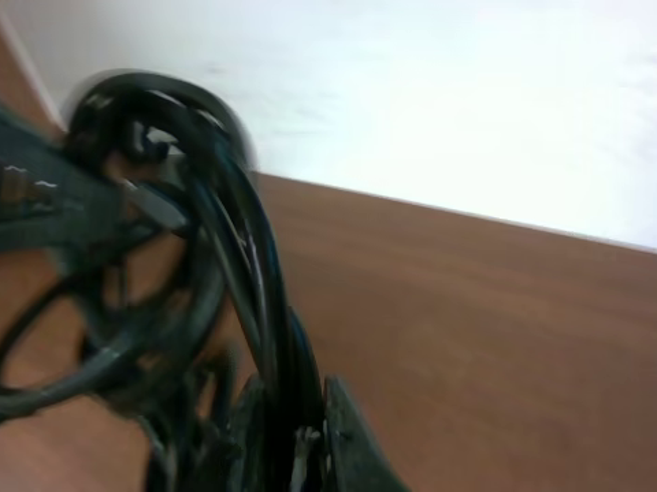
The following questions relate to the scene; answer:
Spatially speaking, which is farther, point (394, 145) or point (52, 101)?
point (52, 101)

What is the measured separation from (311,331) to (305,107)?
315 mm

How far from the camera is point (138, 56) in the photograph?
70.5 cm

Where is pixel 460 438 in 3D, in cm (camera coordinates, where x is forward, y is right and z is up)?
(37.5, 10.9, -15.9)

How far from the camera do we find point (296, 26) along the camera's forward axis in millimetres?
545

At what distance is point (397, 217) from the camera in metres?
0.61

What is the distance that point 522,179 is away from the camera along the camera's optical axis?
0.53 m

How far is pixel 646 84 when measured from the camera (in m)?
0.42

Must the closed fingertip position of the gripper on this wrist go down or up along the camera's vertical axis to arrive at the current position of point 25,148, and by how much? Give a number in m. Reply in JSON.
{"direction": "up", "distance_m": 0.066}

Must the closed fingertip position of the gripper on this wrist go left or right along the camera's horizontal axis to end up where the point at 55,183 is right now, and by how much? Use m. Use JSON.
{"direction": "left", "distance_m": 0.087}

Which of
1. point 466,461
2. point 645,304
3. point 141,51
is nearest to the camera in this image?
point 466,461

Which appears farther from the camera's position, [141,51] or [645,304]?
[141,51]

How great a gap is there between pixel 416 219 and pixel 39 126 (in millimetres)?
855

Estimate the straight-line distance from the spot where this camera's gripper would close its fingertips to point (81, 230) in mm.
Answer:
111

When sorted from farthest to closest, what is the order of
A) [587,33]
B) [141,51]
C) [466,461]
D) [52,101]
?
1. [52,101]
2. [141,51]
3. [587,33]
4. [466,461]

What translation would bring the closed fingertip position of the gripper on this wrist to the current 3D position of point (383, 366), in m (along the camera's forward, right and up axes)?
(0.339, 0.059, -0.082)

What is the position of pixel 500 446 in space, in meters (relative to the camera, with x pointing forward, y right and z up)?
(0.367, 0.138, -0.162)

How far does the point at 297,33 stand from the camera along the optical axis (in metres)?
0.55

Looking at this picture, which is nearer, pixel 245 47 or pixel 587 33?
pixel 587 33

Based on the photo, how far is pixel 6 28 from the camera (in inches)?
32.47

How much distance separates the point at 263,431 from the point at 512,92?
49.4 cm

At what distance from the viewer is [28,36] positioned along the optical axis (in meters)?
0.81

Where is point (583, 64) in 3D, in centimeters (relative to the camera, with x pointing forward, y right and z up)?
(43.4, 24.1, 17.2)

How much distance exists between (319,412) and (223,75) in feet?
2.14

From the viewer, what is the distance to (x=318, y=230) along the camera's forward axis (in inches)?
23.77

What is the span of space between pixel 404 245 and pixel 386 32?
0.25m

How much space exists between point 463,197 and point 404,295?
170 mm
